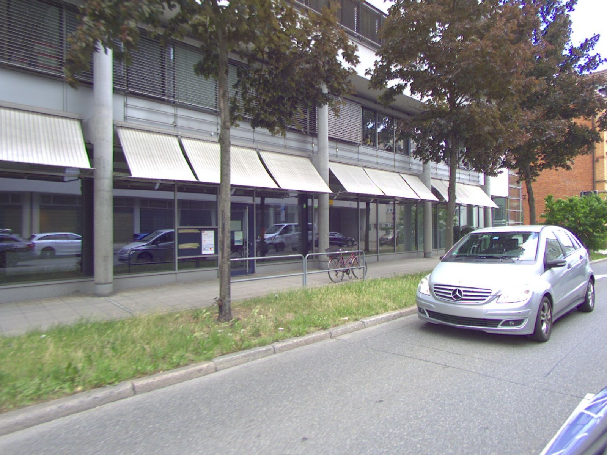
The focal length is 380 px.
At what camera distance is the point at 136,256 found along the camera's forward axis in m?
14.4

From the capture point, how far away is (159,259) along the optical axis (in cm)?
1516

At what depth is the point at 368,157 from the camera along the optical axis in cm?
1644

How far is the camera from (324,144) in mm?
13622

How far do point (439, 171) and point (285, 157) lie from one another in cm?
1122

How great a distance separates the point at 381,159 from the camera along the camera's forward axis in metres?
17.1

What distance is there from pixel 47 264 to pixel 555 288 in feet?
45.3

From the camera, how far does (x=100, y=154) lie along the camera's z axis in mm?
8459

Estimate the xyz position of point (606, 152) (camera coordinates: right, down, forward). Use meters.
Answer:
(23.88, -5.68, 30.59)

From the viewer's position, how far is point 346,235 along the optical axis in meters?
22.8

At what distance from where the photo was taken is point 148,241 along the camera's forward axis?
57.6 feet

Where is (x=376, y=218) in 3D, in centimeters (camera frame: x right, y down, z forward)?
(326, -37, 1704)

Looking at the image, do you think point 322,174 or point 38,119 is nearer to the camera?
point 38,119

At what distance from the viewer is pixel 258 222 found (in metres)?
15.1

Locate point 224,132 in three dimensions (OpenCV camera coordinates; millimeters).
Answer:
(-1283, -1469, 6010)

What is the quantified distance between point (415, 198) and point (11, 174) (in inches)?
649

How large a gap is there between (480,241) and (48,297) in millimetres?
9284

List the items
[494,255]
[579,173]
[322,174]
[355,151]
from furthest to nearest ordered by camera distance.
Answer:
[579,173], [355,151], [322,174], [494,255]

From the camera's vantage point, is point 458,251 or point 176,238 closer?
point 458,251

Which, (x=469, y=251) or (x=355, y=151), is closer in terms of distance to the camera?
(x=469, y=251)

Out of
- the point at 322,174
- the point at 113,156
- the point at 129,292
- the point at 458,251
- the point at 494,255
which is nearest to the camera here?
the point at 494,255

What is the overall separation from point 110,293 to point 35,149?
3371 mm

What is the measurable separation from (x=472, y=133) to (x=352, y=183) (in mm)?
4227
